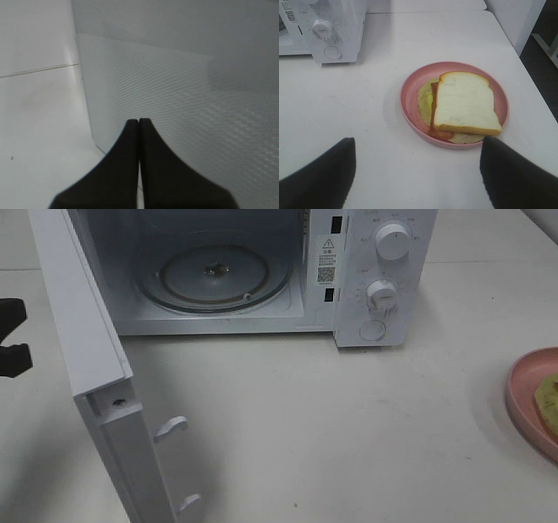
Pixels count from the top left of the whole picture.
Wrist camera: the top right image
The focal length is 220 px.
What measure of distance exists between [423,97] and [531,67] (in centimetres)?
150.7

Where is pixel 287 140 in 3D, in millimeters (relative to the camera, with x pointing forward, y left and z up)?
(393, 234, -80)

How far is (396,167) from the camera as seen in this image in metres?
0.360

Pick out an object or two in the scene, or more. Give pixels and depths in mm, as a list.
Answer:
- sandwich [464,104]: 381 mm
- pink plate [410,93]: 452 mm

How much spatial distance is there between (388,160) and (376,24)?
0.432 metres

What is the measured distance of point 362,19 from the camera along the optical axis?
1.946ft

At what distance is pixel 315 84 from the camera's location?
48.5cm

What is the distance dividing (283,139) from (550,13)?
2.553 meters

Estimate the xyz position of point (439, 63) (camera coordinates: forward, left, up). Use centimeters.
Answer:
(49.2, -4.8, 7.4)

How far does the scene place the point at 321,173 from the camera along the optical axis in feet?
0.265

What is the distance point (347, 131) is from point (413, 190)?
162 mm

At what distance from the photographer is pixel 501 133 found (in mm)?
407

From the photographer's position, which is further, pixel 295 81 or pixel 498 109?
pixel 295 81

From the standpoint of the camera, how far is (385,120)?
42.3 centimetres

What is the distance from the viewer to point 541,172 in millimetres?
83

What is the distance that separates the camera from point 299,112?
1.424 feet

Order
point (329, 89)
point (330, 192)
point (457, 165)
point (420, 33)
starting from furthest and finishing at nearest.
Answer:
point (420, 33)
point (329, 89)
point (457, 165)
point (330, 192)

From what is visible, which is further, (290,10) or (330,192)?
(290,10)
